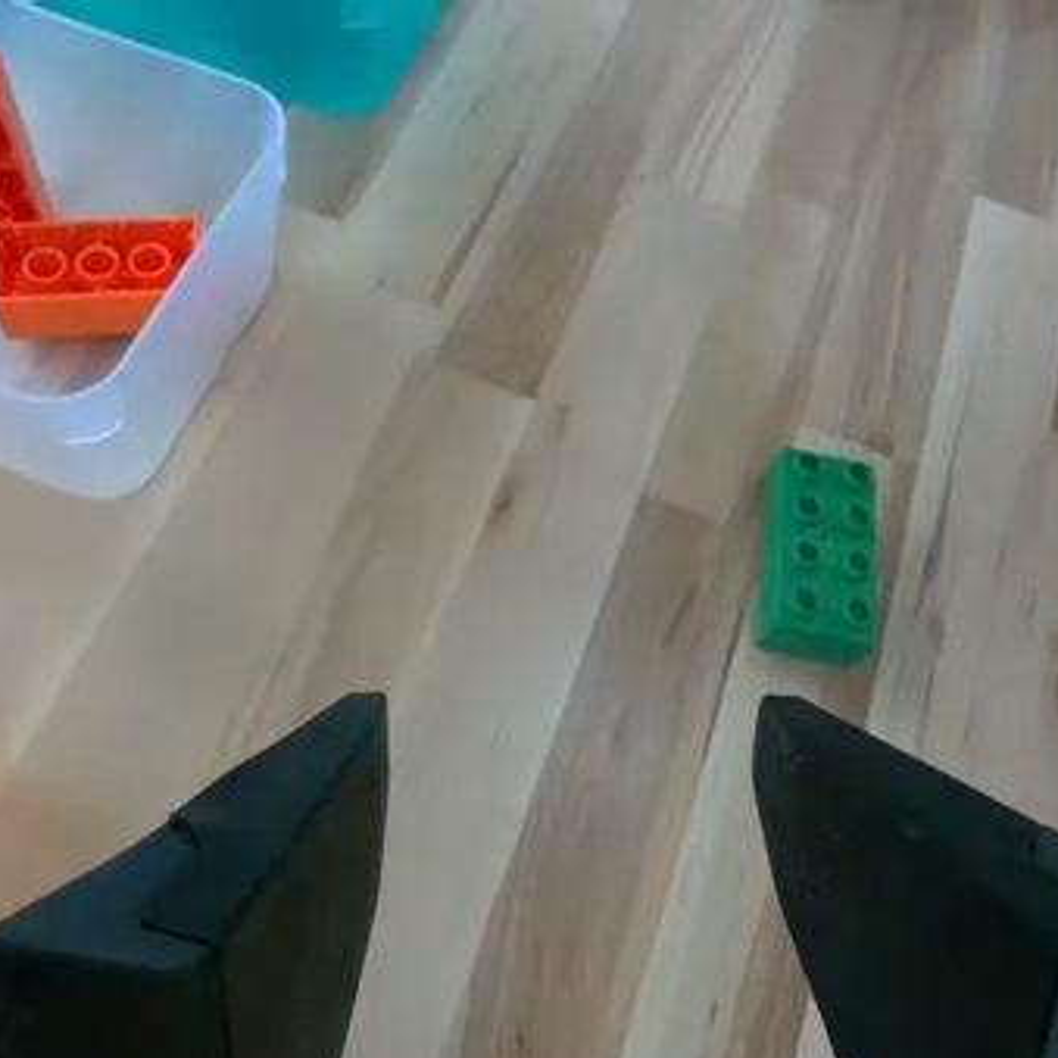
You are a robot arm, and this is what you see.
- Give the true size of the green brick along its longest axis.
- Roughly 3 inches.
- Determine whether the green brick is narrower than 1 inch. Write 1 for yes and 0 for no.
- 0
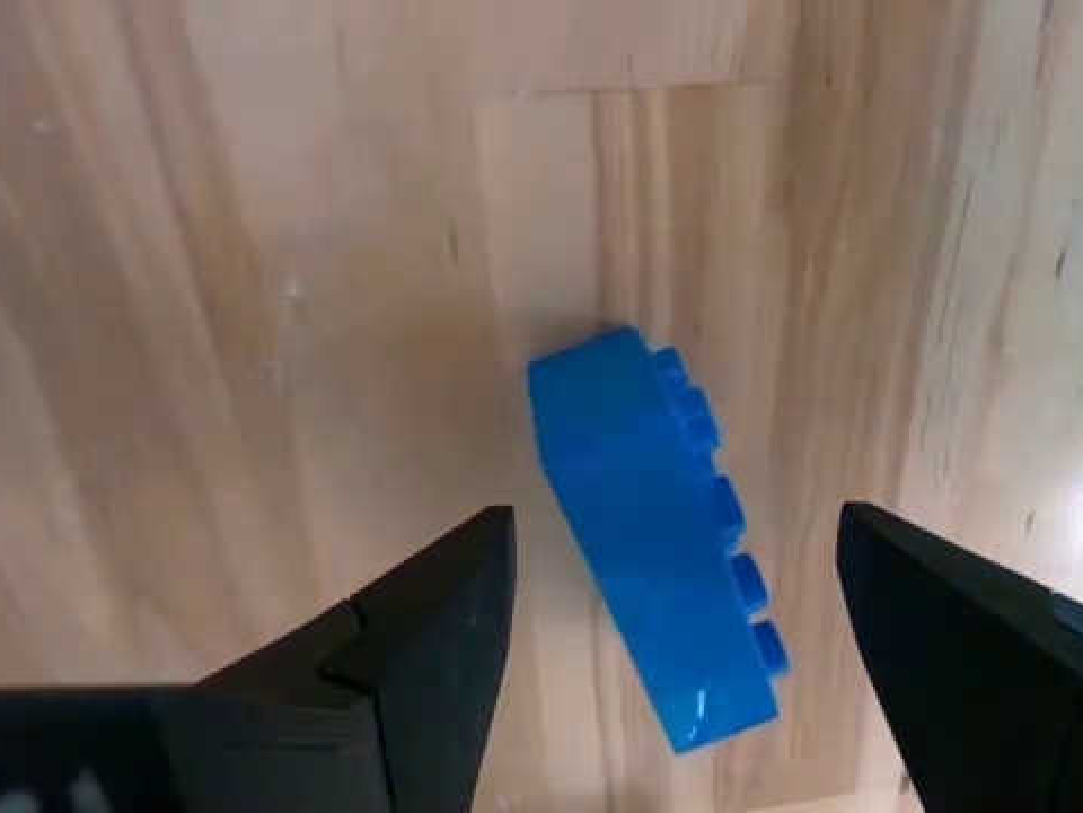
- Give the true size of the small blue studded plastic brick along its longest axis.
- Roughly 3 inches.
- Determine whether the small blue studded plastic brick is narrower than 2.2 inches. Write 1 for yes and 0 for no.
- 1
